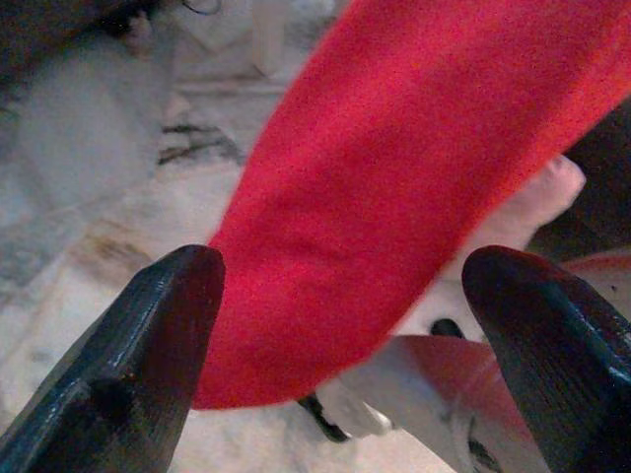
Query: i need the depth for the red pillow @ (x=394, y=177)
Result: 0.101 metres
Query: i need the depth for pixel (x=160, y=39)
Result: 0.885 metres
Query: i need the depth for pixel (x=82, y=151)
Result: 0.809 metres
